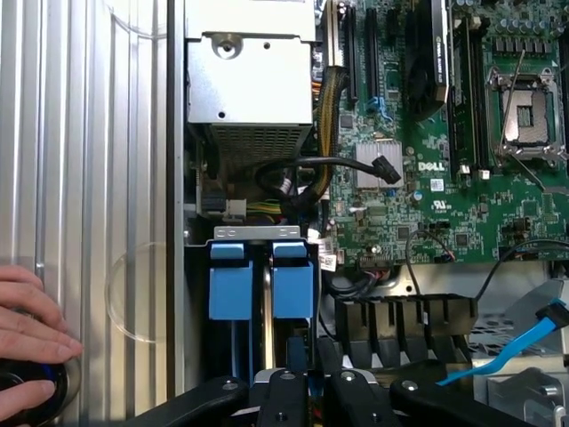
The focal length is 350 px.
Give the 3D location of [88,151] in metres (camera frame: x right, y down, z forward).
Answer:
(-0.188, -0.064, 0.335)

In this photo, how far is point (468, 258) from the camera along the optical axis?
0.337m

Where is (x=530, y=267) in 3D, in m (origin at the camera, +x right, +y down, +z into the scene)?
(0.256, 0.052, 0.359)

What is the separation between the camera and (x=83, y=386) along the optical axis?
0.319m

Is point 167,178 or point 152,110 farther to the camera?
point 152,110

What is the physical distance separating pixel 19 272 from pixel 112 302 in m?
0.079

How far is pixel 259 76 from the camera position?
178 millimetres

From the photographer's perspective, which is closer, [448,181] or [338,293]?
[338,293]

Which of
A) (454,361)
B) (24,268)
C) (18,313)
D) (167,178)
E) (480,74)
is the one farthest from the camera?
(480,74)

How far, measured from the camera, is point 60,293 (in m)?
0.323

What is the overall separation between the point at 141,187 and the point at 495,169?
1.143 ft

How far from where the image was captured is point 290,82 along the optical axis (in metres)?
0.179

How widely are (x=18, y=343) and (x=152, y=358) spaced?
0.110 meters

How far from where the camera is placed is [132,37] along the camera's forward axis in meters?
0.346

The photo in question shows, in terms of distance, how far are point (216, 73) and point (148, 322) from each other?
249 millimetres

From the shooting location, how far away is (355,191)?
330 millimetres

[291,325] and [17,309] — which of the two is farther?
[17,309]

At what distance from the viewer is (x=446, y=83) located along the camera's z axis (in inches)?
10.59

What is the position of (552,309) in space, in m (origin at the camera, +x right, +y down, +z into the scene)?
(0.173, 0.059, 0.222)

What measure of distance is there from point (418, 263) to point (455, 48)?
20.7cm

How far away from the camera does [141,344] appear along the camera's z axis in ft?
1.074

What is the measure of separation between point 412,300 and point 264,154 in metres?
0.151

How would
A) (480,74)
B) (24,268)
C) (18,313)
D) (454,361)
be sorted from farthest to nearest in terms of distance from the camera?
1. (480,74)
2. (24,268)
3. (18,313)
4. (454,361)
